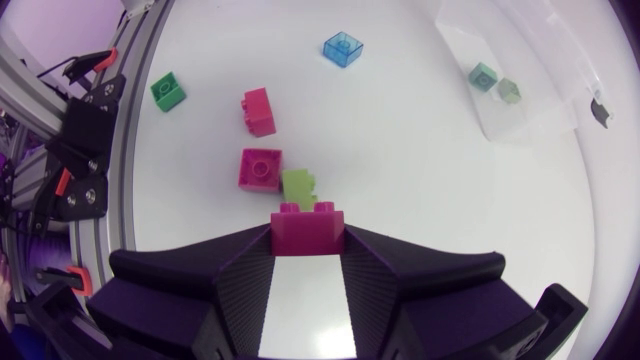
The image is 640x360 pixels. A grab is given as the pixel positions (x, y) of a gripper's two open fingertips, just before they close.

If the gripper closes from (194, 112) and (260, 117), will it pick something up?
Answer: No

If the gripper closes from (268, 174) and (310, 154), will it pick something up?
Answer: No

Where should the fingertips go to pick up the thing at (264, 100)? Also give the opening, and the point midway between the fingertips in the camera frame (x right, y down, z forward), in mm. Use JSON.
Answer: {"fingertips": [[235, 125], [283, 112]], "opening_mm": 46, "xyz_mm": [-47, -46, 203]}

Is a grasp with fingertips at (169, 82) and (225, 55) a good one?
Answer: No

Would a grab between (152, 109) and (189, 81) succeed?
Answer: Yes

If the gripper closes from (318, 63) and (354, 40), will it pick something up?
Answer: Yes

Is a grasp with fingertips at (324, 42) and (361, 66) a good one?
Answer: Yes

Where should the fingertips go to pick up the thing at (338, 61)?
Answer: [[314, 47], [368, 66]]

